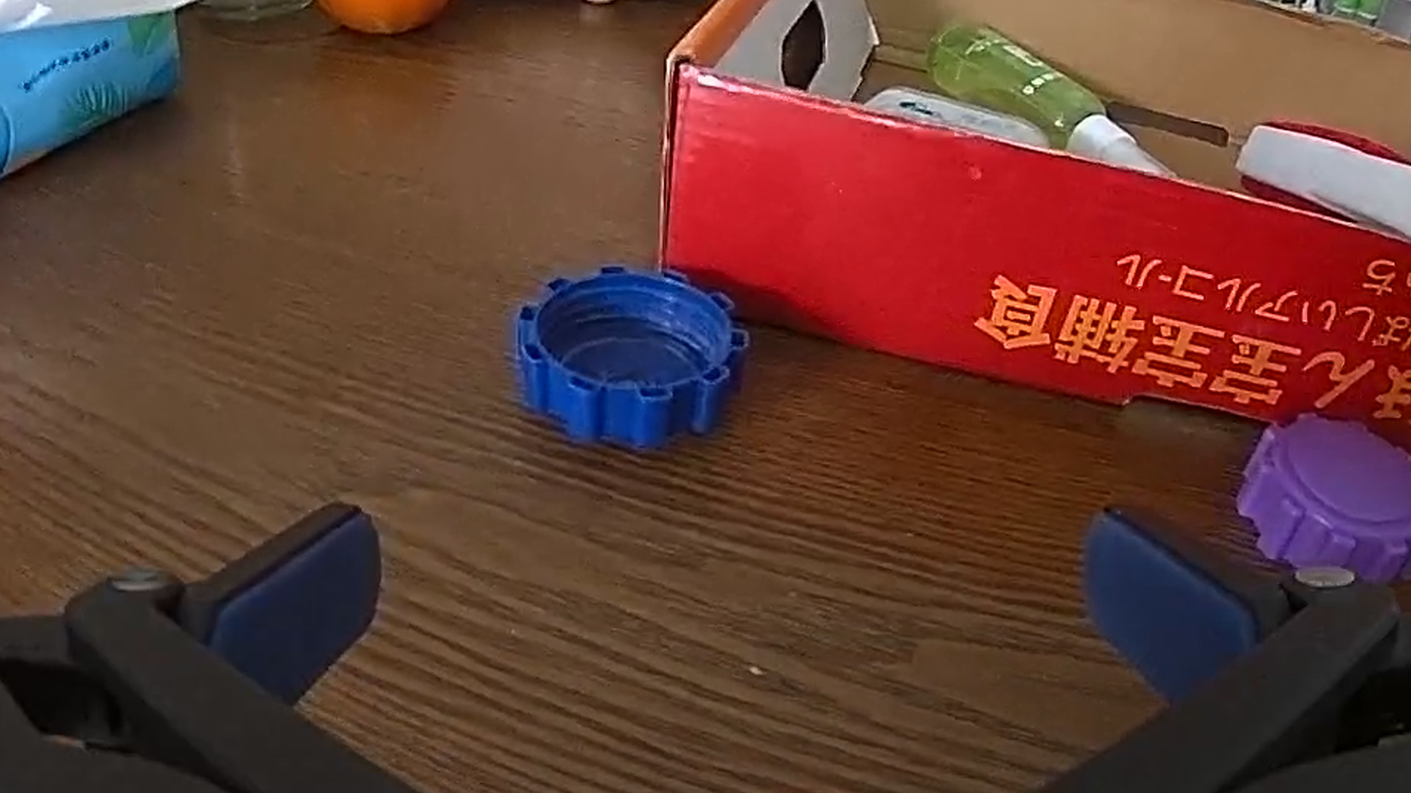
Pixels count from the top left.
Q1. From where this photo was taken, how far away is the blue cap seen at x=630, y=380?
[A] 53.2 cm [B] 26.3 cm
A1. B

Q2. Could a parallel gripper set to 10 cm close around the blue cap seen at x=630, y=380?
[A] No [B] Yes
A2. B

